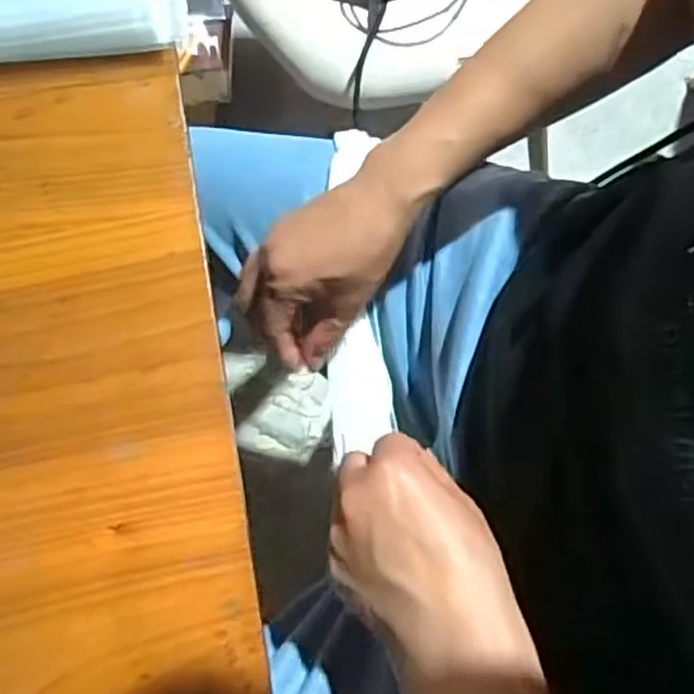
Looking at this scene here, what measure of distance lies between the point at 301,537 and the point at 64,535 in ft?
2.423

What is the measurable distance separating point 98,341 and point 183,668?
132mm

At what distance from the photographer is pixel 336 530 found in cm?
35.5

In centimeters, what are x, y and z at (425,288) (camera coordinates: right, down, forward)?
(5.2, -4.4, 49.6)

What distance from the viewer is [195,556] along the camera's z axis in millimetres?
292

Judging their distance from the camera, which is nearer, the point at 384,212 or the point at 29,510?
the point at 29,510

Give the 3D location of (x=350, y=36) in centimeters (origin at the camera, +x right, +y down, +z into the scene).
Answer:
(0.2, -29.0, 62.1)

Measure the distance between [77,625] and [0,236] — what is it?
0.165 m

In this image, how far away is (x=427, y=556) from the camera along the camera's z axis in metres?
0.330

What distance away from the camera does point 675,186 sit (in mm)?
304

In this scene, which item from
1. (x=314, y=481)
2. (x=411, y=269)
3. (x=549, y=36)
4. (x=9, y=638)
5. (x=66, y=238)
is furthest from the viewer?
(x=314, y=481)

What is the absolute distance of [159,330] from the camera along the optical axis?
30.4cm

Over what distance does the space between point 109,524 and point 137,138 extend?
172 mm

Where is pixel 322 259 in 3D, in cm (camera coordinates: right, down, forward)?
(-1.5, -5.2, 39.9)

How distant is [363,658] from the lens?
410mm

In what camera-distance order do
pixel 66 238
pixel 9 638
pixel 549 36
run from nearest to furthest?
pixel 9 638, pixel 66 238, pixel 549 36

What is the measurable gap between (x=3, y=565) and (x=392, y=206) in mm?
258

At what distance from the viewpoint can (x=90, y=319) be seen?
30.2 cm

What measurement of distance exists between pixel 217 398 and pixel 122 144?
0.424 feet

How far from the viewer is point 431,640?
31.6cm

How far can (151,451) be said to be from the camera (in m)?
0.296

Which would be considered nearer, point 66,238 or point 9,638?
point 9,638
